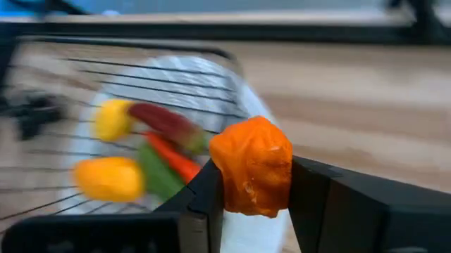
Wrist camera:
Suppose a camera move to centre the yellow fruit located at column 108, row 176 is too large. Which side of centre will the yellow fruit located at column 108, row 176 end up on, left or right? right
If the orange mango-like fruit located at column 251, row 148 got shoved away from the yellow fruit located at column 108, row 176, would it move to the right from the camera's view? yes
